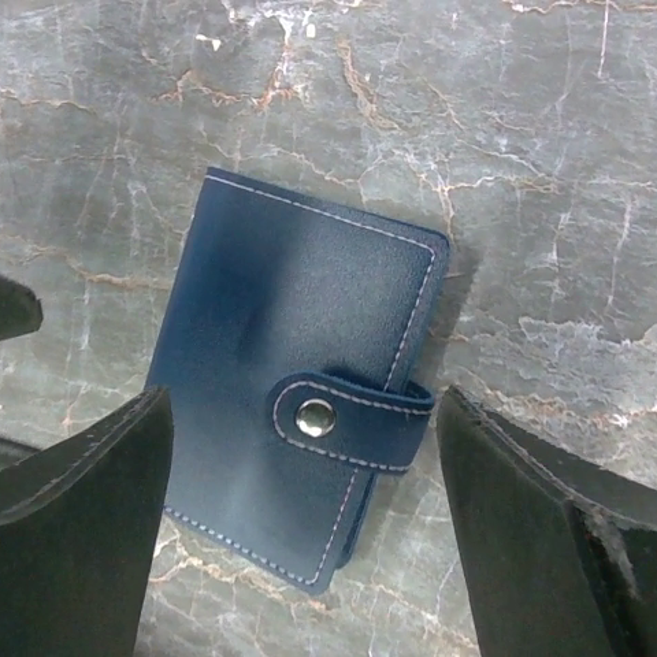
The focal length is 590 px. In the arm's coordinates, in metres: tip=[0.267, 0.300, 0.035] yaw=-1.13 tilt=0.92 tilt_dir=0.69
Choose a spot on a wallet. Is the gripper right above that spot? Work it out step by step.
Wallet: at (307, 286)
Going straight down, the gripper lands at: (304, 397)
Error right in the picture ≈ -0.002 m
Error up in the picture ≈ 0.028 m
Picture right, in the arm's axes = (cos(yaw), sin(yaw)) = (cos(-1.13), sin(-1.13)) = (0.427, -0.904)
Picture up, in the arm's axes = (-sin(yaw), cos(yaw)) = (0.904, 0.427)
Move = error right × picture right + error up × picture up = -0.002 × (0.427, -0.904) + 0.028 × (0.904, 0.427) = (0.024, 0.014) m
New position = tip + move = (0.267, 0.300) + (0.024, 0.014) = (0.291, 0.314) m
Length of the move = √(0.024² + 0.014²) = 0.028 m
Lined up (within 0.02 m)? 0.028 ≥ 0.02, so no
